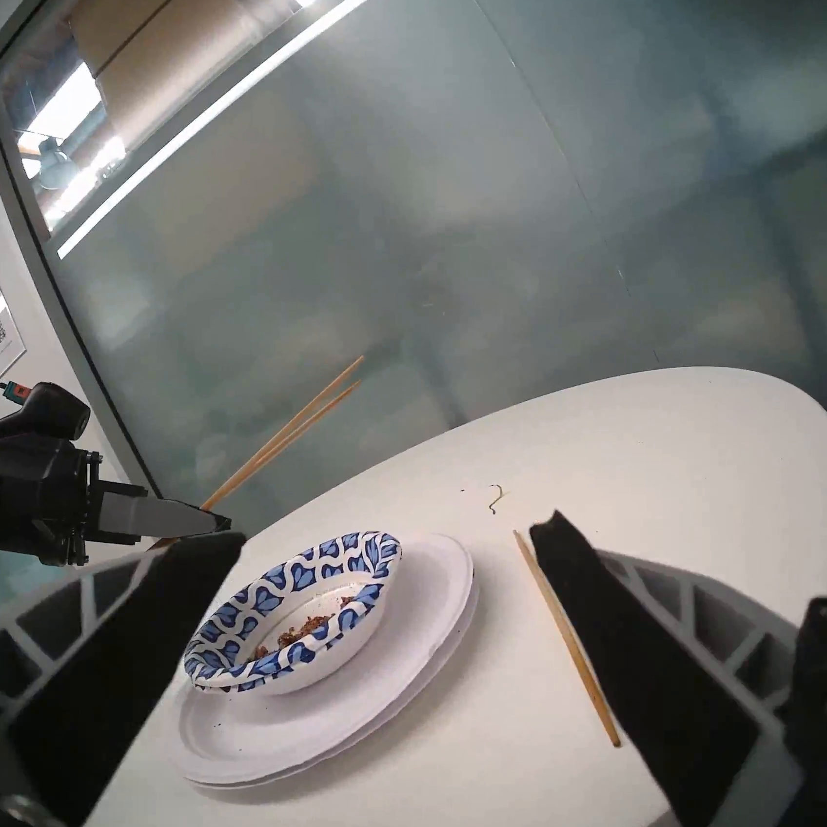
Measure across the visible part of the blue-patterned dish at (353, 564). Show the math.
True span ~ 15.6 cm
Edges: (194, 685), (398, 562)
Span in the image = sqrt((398 - 194)**2 + (685 - 562)**2) = 238 px
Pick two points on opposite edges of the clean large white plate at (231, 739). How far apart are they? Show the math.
True span ~ 21.5 cm
Edges: (180, 771), (471, 581)
Span in the image = sqrt((471 - 180)**2 + (771 - 581)**2) = 348 px
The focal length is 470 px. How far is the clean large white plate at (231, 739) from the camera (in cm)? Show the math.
Distance = focal length * true span / span in the image = 470 * 21.5 / 348 = 29.0 cm
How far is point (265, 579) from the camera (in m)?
0.428
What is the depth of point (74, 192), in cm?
128.8
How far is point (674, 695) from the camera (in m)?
0.062
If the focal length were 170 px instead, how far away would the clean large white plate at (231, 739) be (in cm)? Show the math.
Distance = focal length * true span / span in the image = 170 * 21.5 / 348 = 10.5 cm
